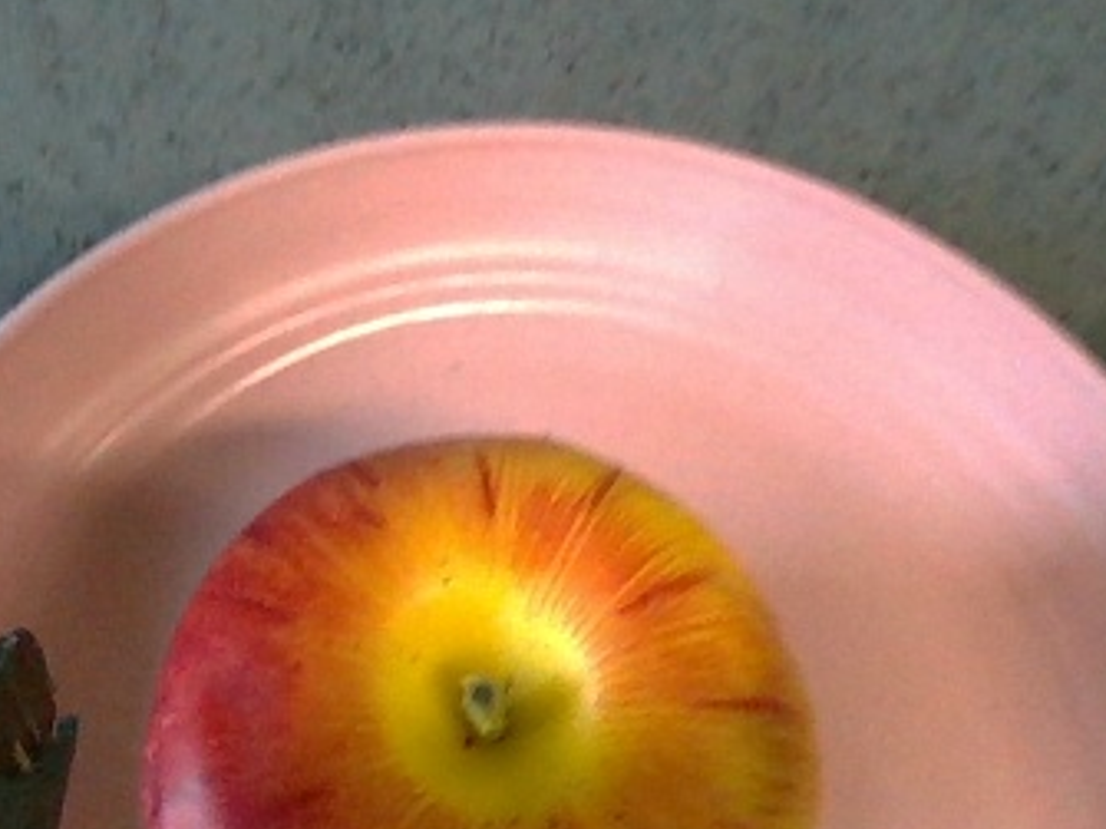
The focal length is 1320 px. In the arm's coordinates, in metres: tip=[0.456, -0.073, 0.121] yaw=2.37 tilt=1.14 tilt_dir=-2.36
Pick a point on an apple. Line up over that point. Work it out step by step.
Apple: at (483, 777)
Where the gripper would land: (542, 752)
Offset right in the picture ≈ -0.006 m
Offset up in the picture ≈ -0.003 m
Picture right, in the arm's axes = (cos(yaw), sin(yaw)) = (cos(2.37), sin(2.37)) = (-0.717, 0.697)
Picture up, in the arm's axes = (-sin(yaw), cos(yaw)) = (-0.697, -0.717)
Move = offset right × picture right + offset up × picture up = -0.006 × (-0.717, 0.697) + (-0.003) × (-0.697, -0.717) = (0.006, -0.002) m
Goal = tip + move = (0.456, -0.073) + (0.006, -0.002) = (0.462, -0.075) m
Length of the move = √(0.006² + (-0.002)²) = 0.006 m
Already lined up (within 0.02 m)? 0.006 < 0.02, so yes
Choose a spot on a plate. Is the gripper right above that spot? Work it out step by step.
Plate: at (896, 556)
Where the gripper would land: (542, 752)
Offset right in the picture ≈ 0.062 m
Offset up in the picture ≈ 0.052 m
Picture right, in the arm's axes = (cos(yaw), sin(yaw)) = (cos(2.37), sin(2.37)) = (-0.717, 0.697)
Picture up, in the arm's axes = (-sin(yaw), cos(yaw)) = (-0.697, -0.717)
Move = offset right × picture right + offset up × picture up = 0.062 × (-0.717, 0.697) + 0.052 × (-0.697, -0.717) = (-0.081, 0.006) m
Goal = tip + move = (0.456, -0.073) + (-0.081, 0.006) = (0.375, -0.067) m
Length of the move = √((-0.081)² + 0.006²) = 0.081 m
Lined up (within 0.02 m)? 0.081 ≥ 0.02, so no
